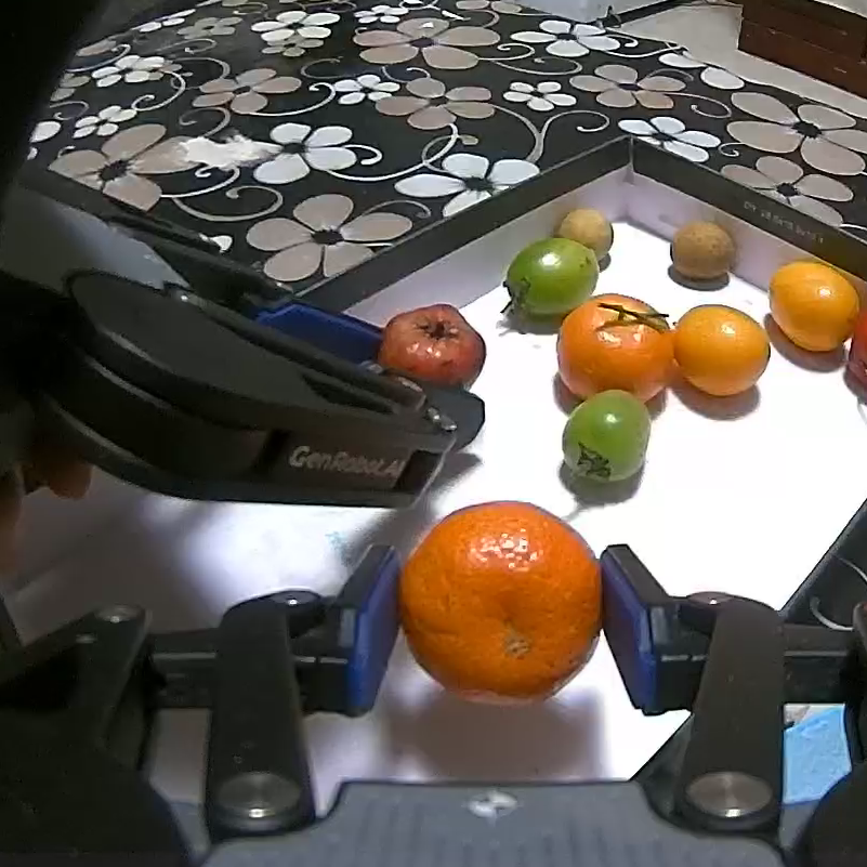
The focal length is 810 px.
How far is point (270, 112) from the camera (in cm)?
45.9
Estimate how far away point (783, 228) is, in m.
0.31
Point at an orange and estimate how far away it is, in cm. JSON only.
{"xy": [503, 588], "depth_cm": 13.2}
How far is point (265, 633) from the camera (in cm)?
8.7
